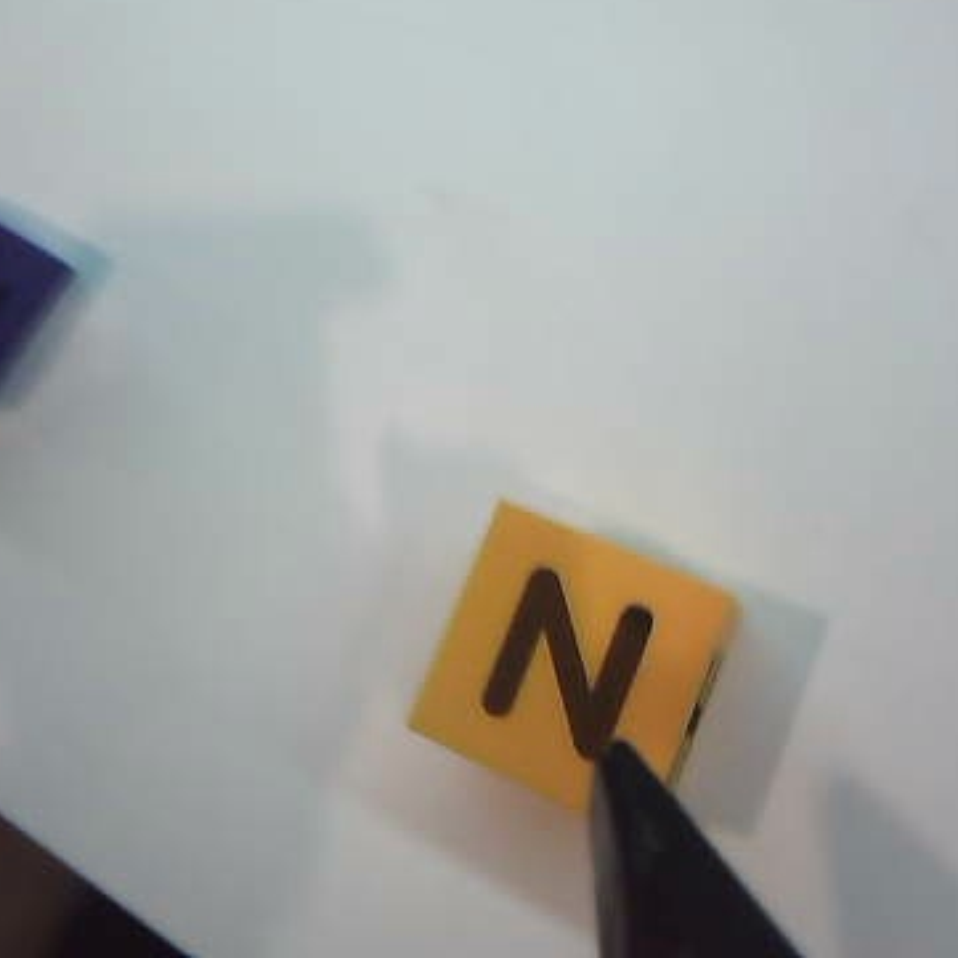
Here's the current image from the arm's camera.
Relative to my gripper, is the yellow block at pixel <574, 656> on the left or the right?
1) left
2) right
2
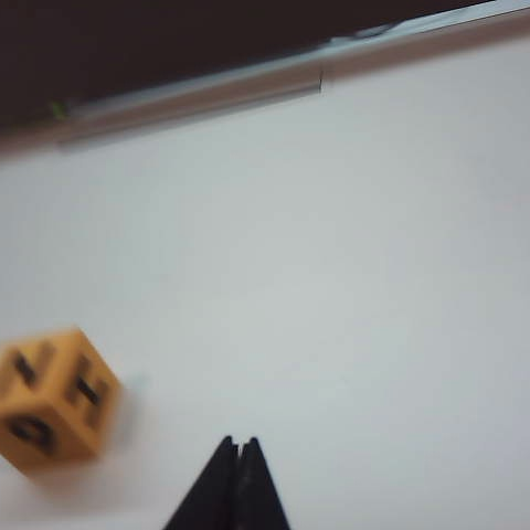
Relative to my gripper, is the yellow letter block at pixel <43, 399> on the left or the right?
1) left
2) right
1
